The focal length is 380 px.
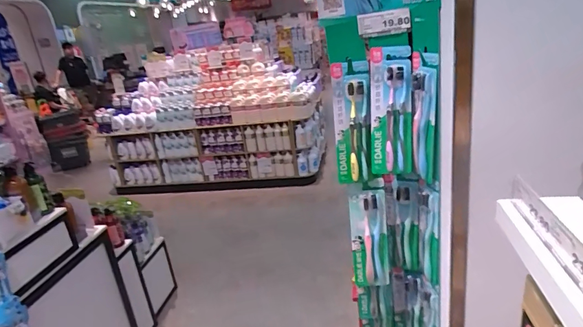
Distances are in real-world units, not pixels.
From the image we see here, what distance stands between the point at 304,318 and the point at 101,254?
1127 mm

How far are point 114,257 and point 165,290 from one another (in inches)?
19.18

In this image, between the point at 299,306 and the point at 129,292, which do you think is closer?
the point at 129,292

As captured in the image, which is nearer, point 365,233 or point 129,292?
point 365,233

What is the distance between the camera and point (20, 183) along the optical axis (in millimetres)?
1336

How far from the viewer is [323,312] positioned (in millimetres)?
2176

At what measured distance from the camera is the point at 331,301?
2.20 metres

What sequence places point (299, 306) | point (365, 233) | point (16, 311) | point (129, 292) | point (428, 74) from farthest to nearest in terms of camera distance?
point (299, 306), point (129, 292), point (16, 311), point (365, 233), point (428, 74)

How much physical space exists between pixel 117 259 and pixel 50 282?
1.324 ft

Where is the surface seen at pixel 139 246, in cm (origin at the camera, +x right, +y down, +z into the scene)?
(-78.0, 43.0, 197.9)

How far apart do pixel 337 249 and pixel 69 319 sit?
1.48 meters

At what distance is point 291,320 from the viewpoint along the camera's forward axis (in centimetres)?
218.4

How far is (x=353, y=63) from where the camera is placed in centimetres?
67.9

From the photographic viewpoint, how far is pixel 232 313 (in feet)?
7.23

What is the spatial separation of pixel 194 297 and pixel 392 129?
1.92 m

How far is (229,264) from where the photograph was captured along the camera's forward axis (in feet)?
7.98

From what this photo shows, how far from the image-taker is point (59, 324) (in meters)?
1.83

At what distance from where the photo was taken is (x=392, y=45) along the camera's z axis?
0.68 meters

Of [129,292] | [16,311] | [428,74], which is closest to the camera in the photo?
[428,74]

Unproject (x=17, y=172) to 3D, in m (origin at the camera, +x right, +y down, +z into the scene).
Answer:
(-0.936, 0.029, 1.314)

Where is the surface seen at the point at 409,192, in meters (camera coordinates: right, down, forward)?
(0.234, 0.058, 0.763)

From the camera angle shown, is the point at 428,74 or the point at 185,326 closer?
the point at 428,74

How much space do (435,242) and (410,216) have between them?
6.9 centimetres
